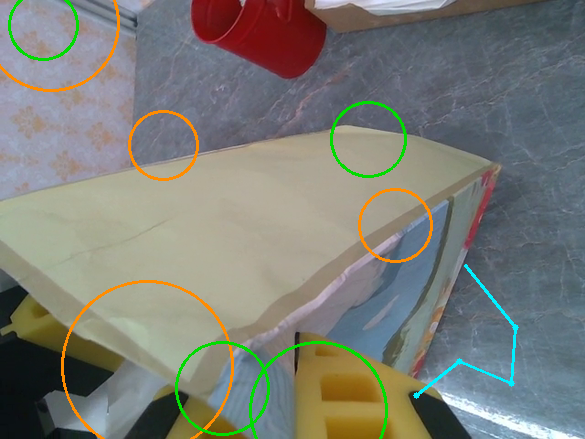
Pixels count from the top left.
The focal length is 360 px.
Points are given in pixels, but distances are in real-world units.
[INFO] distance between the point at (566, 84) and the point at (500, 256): 13.5 centimeters.
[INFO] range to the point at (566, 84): 25.9 centimeters.
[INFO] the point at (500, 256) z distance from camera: 28.3 centimeters.
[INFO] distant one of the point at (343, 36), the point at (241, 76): The point at (241, 76).
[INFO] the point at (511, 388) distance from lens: 27.5 centimeters.
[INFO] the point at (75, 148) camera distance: 72.1 centimeters.
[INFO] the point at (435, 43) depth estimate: 32.3 centimeters.
